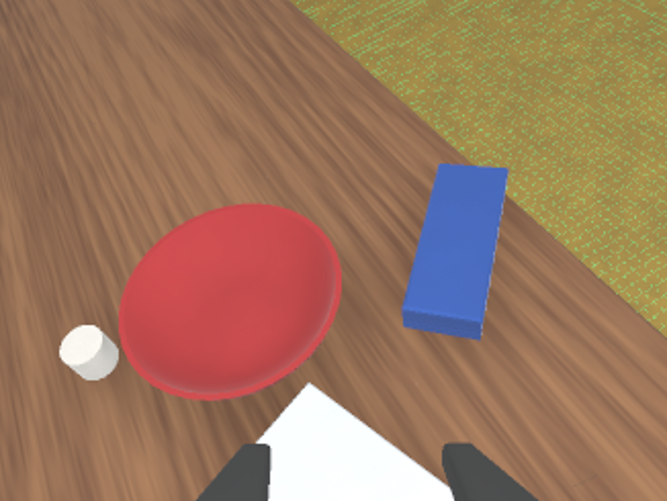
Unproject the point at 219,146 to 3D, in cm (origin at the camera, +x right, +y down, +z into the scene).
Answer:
(-7.9, -7.1, 38.9)

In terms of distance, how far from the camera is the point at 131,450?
263 millimetres

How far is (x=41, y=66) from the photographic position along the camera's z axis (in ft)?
1.619

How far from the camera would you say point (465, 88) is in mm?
1514

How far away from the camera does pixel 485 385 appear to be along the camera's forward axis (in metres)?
0.258

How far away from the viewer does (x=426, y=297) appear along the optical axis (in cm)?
26.8

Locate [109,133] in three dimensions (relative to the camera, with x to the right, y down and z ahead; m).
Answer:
(-0.169, -0.087, 0.418)

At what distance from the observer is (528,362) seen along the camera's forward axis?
10.30 inches

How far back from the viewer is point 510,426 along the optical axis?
24.5 cm

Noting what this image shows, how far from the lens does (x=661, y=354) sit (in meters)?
0.255
